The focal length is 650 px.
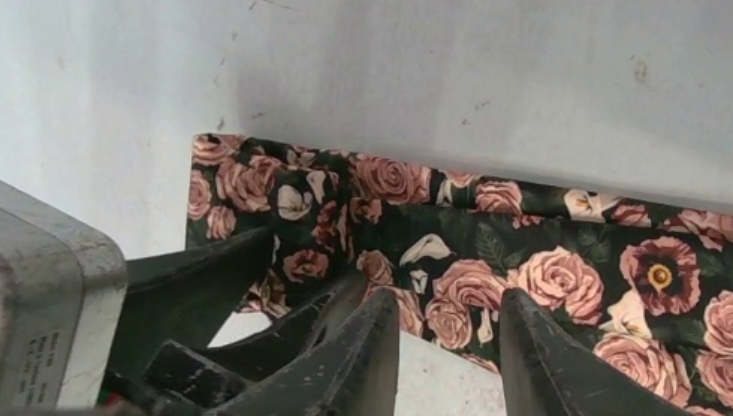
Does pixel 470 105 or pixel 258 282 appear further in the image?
pixel 258 282

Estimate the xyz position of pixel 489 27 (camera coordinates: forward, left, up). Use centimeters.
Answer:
(20.6, -4.0, 5.8)

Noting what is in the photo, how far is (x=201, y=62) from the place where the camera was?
12.89 inches

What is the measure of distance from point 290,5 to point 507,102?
11.3cm

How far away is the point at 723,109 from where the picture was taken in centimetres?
15.9

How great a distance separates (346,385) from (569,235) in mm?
118

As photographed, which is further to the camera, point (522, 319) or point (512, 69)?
point (512, 69)

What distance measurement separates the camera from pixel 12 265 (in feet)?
0.340

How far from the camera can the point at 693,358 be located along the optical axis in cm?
16.6

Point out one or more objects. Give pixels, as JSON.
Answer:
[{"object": "tie", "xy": [708, 300]}]

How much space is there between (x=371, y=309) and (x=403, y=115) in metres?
0.124

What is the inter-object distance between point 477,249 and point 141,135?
241 mm

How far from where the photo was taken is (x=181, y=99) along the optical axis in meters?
0.346

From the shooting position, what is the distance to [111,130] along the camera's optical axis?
0.408 metres

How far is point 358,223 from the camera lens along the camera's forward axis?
0.255m

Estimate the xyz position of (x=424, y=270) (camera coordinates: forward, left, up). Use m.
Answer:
(0.234, -0.021, -0.023)

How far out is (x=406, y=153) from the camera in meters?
0.242

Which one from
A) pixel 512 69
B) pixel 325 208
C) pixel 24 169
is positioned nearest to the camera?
pixel 512 69
